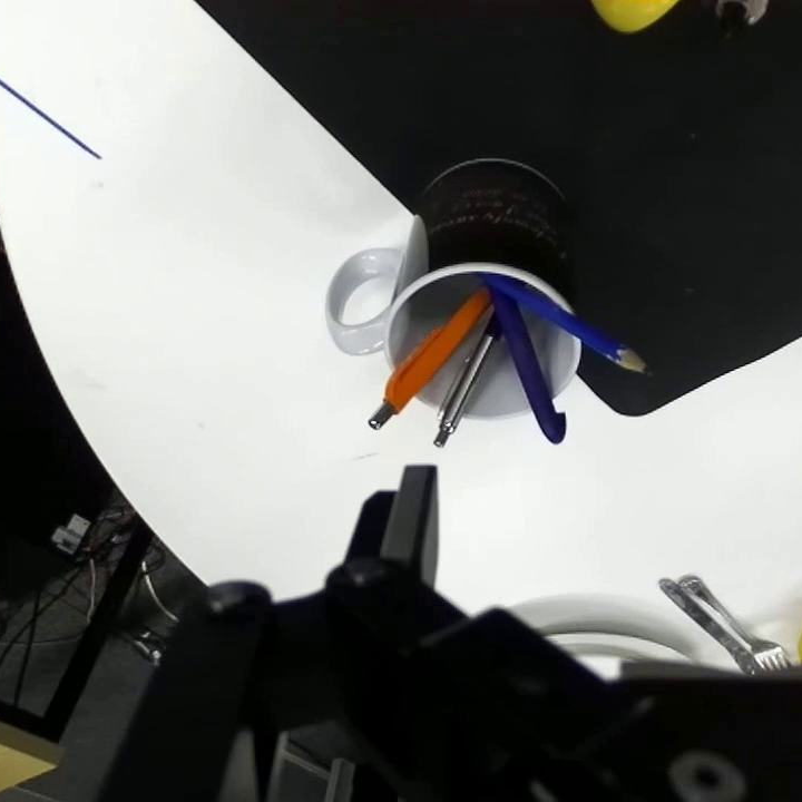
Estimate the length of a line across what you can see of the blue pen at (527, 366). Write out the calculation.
Physical span: about 7.3 cm
Opposite edges: (497, 292), (559, 441)
Span in the image = sqrt((559 - 497)^2 + (441 - 292)^2) = 161 px
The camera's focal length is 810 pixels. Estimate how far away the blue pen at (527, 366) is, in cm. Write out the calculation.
Depth = focal length * physical span / span in the image = 810 * 7.3 / 161 = 36.7 cm
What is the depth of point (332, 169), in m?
0.41
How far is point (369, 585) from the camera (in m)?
0.11
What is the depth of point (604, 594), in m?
0.66
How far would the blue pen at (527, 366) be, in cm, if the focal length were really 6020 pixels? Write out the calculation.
Depth = focal length * physical span / span in the image = 6020 * 7.3 / 161 = 273.0 cm
